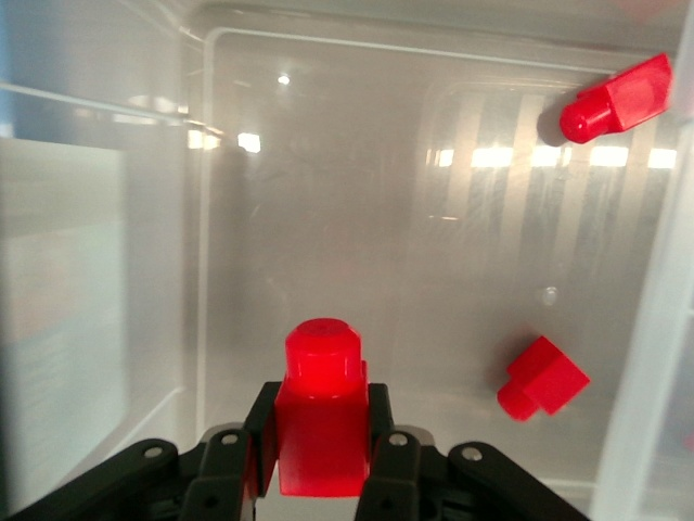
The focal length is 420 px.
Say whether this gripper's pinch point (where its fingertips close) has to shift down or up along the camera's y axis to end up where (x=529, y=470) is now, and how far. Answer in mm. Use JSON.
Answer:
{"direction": "down", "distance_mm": 102}

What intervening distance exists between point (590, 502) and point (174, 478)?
0.363 m

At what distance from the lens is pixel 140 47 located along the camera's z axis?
0.262 metres

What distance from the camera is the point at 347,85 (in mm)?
267

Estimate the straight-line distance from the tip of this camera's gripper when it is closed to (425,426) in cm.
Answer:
18.3

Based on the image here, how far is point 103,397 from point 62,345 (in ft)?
0.162

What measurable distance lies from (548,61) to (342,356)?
0.239 m

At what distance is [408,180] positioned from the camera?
0.922 ft

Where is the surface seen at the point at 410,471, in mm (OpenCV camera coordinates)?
(15, 50, 102)

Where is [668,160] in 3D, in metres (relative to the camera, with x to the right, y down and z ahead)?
(0.214, -0.071, 0.280)

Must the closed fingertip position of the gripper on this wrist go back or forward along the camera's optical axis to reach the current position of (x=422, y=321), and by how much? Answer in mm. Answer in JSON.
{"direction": "forward", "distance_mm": 139}

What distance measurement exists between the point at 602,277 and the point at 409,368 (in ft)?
0.501

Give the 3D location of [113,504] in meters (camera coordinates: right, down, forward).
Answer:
(-0.053, 0.054, 0.094)

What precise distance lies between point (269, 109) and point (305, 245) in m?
0.092

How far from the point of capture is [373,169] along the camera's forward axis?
10.99 inches

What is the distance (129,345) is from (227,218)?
12.2 centimetres

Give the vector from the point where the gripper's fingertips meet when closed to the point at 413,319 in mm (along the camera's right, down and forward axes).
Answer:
(56, -23, 139)

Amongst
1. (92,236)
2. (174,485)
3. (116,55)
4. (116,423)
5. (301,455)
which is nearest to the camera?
(174,485)

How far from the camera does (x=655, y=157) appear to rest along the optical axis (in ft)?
0.917

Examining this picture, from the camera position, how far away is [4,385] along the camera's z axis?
29.5 centimetres

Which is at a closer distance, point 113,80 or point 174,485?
point 174,485

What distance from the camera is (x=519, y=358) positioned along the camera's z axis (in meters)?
0.306

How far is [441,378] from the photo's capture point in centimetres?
31.3

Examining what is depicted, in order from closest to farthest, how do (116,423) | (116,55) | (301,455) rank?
1. (301,455)
2. (116,55)
3. (116,423)

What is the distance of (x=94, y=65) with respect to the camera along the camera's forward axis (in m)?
0.264

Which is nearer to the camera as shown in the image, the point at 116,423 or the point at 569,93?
the point at 569,93
